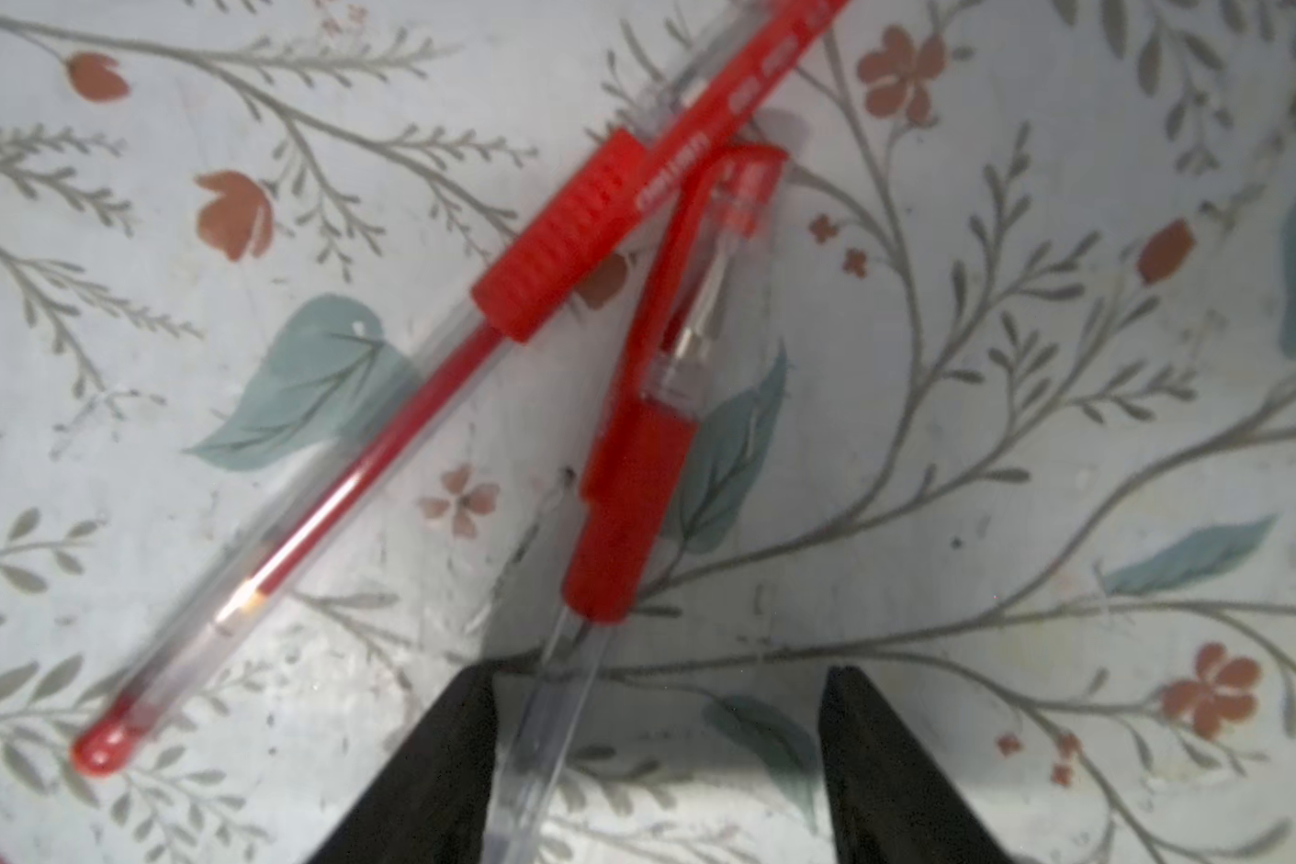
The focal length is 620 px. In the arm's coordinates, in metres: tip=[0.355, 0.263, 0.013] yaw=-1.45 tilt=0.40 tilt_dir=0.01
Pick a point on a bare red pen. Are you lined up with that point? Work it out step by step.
Bare red pen: pixel (700, 105)
Spot straight below the gripper: (673, 695)
Gap right in the image ≈ 0.003 m
Gap up in the image ≈ 0.083 m
Image right, in the arm's axes = (cos(yaw), sin(yaw)) = (cos(-1.45), sin(-1.45)) = (0.121, -0.993)
Image up, in the arm's axes = (-sin(yaw), cos(yaw)) = (0.993, 0.121)
Move = gap right × image right + gap up × image up = 0.003 × (0.121, -0.993) + 0.083 × (0.993, 0.121) = (0.083, 0.007) m
Goal = tip + move = (0.355, 0.263) + (0.083, 0.007) = (0.438, 0.270) m
Length of the move = √(0.083² + 0.007²) = 0.083 m
Lined up (within 0.02 m)? 0.083 ≥ 0.02, so no
